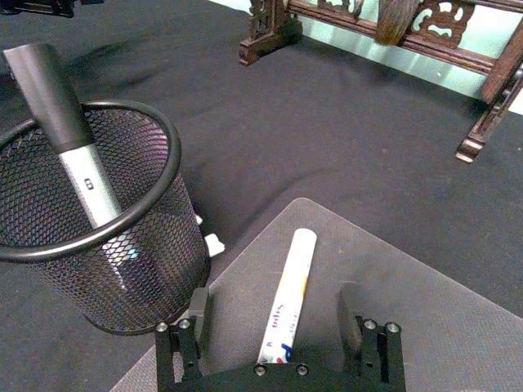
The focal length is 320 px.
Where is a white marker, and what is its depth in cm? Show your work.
Pixel: (280, 331)
Opposite edges: (275, 294), (302, 301)
Apparent size = sqrt((302 - 275)^2 + (301 - 294)^2) = 28 px
Real size ≈ 1.5 cm
Depth = focal length * real size / apparent size = 320 * 1.5 / 28 = 17.1 cm
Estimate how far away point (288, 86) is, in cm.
34.2
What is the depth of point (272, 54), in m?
0.390
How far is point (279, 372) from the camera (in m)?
0.101
